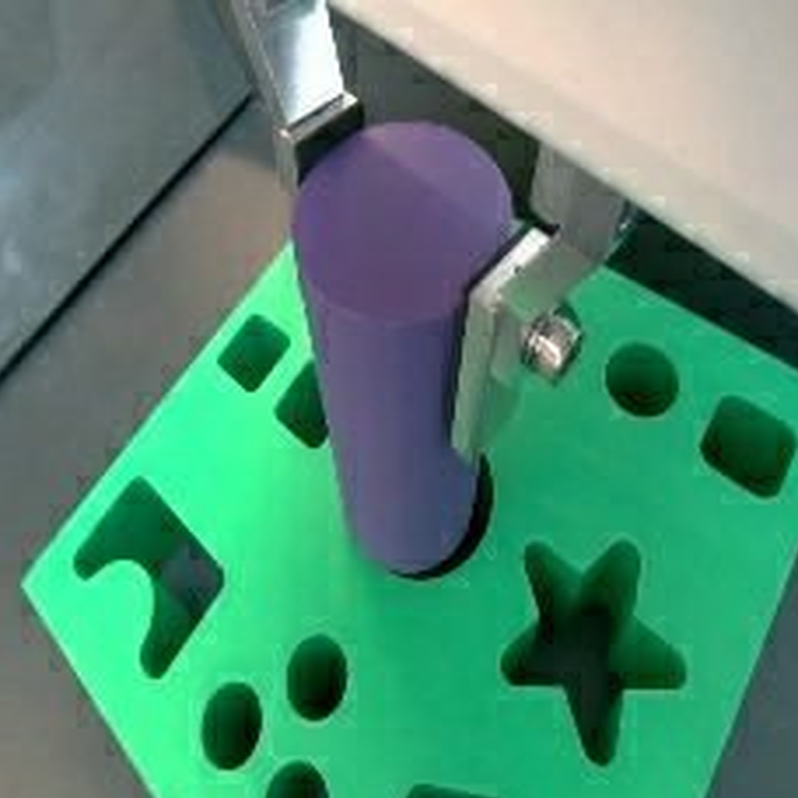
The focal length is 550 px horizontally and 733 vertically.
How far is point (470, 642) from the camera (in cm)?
18.4
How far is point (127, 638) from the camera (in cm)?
20.6
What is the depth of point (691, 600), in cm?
17.7
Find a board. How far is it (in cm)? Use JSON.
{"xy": [726, 666], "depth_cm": 16.8}
